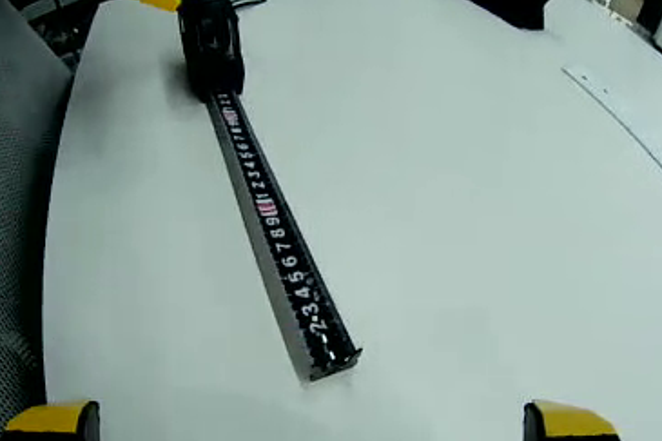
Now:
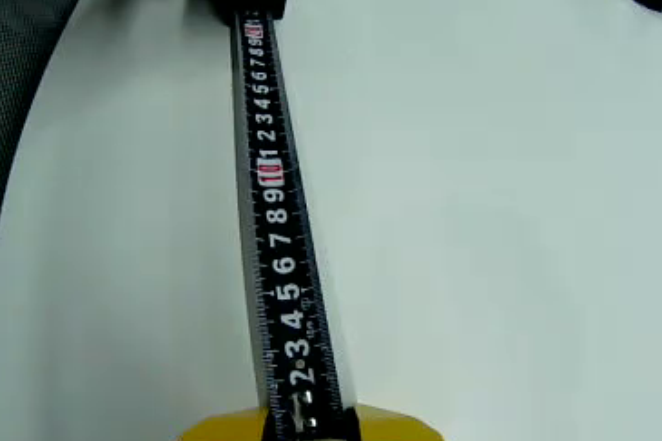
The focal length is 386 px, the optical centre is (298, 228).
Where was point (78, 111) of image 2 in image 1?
[99, 174]
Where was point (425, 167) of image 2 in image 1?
[362, 178]
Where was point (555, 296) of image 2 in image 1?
[474, 241]
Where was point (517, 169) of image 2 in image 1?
[428, 168]
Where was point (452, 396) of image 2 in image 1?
[415, 313]
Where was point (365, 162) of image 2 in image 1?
[320, 181]
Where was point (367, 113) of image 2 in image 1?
[316, 151]
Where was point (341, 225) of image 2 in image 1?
[313, 221]
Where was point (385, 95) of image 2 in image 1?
[326, 137]
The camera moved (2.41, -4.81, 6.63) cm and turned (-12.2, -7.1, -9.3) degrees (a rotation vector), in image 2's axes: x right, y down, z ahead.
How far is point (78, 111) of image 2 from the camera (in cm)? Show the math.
Match in image 1: (99, 174)
Lens distortion: too large to triangulate
Depth by eye ≈ 19.0 cm
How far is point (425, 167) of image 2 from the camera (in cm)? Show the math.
Match in image 1: (362, 178)
Lens distortion: small
Corrected for the turn = (362, 178) rotated by (12.2, 7.1, 9.3) degrees = (432, 104)
Shift in y = 104 − 167 = -63 px
Pixels from centre = 104 − 228 = -124 px
Depth = (focal length × move down − pixels from centre × move ahead) ÷ shift = (386 × (-4.81) − (-124) × 6.63) ÷ (-63) = (-1856.66 − (-822.12)) ÷ (-63) = -1034.54 ÷ (-63) = 16.4 cm
